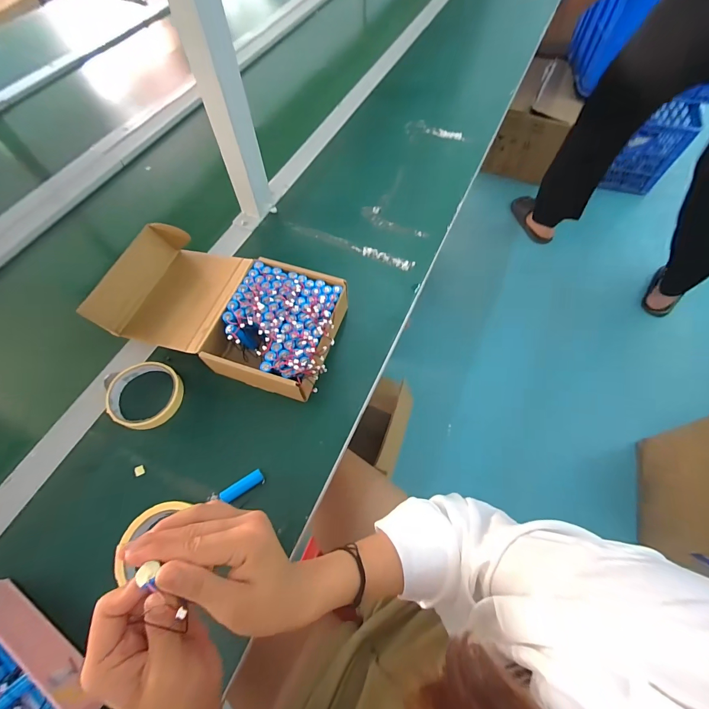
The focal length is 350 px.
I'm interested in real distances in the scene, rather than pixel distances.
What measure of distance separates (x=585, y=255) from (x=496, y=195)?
52.4cm

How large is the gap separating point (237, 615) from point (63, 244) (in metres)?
0.839

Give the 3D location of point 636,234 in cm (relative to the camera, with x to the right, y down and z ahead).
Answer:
(116.5, -49.5, 143.8)

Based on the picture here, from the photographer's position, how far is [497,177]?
182.0cm

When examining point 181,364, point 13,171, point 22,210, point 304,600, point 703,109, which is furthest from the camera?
point 703,109

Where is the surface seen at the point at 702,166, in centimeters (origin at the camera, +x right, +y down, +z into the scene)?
(102.2, -55.3, 102.1)

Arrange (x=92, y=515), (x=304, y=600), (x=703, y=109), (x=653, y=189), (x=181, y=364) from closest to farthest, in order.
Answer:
(x=304, y=600)
(x=92, y=515)
(x=181, y=364)
(x=703, y=109)
(x=653, y=189)

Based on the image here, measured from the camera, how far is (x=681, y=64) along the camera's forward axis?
909 millimetres

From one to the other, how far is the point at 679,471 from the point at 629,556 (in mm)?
1028

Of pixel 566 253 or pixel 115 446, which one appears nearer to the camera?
pixel 115 446

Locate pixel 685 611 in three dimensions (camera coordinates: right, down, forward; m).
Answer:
(0.168, 0.130, 0.177)

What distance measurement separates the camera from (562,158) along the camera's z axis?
134.3 centimetres

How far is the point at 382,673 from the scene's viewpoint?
0.389m

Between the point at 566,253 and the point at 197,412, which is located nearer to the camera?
the point at 197,412

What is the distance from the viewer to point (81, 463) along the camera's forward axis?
41.2cm

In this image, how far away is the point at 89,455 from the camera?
415 mm

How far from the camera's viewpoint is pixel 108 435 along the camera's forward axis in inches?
16.72

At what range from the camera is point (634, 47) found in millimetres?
944

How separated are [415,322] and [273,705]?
4.066ft

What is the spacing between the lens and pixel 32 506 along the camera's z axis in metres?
0.392

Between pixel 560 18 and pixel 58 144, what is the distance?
7.495 ft

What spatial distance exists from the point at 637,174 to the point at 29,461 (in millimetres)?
2490

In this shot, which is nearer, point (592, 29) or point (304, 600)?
point (304, 600)
